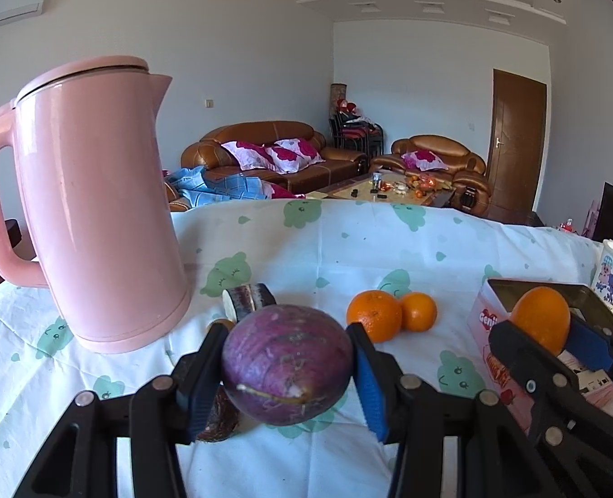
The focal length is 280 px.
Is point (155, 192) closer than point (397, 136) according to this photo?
Yes

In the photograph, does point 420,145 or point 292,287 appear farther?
point 420,145

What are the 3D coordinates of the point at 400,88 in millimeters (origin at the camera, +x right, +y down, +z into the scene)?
(1502, -2501, 3639)

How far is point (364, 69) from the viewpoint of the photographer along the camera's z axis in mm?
3787

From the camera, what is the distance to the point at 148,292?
0.644 feet

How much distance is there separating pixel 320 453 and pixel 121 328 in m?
0.177

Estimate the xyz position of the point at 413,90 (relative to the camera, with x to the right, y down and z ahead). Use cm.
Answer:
(169.0, -244.5, 353.9)

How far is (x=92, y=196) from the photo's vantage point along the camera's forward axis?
0.477 feet

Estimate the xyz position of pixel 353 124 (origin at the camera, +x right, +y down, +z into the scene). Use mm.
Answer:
(724, -1864, 3811)

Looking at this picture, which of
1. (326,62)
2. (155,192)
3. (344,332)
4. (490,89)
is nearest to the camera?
(344,332)

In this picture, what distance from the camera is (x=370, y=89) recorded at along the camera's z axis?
3.885m

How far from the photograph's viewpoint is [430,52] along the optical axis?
3134mm

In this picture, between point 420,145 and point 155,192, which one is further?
point 420,145

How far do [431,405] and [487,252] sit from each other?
316 millimetres

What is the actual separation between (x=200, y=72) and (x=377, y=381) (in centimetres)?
299.7

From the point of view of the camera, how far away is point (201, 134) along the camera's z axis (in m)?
2.480

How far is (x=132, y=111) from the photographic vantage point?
0.151 meters

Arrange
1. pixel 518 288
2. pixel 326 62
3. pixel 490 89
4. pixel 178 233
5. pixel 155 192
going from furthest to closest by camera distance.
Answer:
pixel 326 62, pixel 490 89, pixel 178 233, pixel 518 288, pixel 155 192

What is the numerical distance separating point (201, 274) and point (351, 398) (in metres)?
0.204

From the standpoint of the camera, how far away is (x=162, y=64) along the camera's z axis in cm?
185.1

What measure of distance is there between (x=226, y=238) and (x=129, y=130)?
17.3cm

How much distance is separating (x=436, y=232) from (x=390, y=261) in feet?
0.251

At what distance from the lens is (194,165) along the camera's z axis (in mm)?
2265
